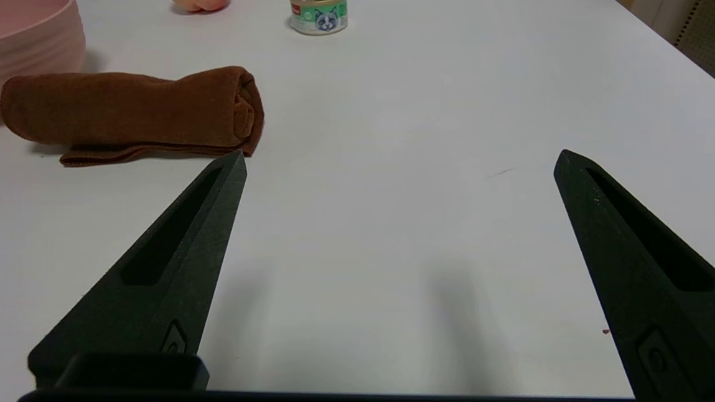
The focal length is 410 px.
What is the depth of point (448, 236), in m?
0.24
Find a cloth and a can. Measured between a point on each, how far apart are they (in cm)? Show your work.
Cloth: at (130, 112), depth ≈ 27.1 cm
Can: at (318, 7), depth ≈ 42.6 cm
Offset in the image plane ≈ 17.5 cm
Depth offset = 42.6 - 27.1 = 15.5 cm
Straight-line distance = √(offset in the image plane² + depth offset²) = √(17.5² + 15.5²) = 23.4 cm
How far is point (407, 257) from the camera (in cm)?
22.6
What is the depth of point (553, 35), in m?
0.42
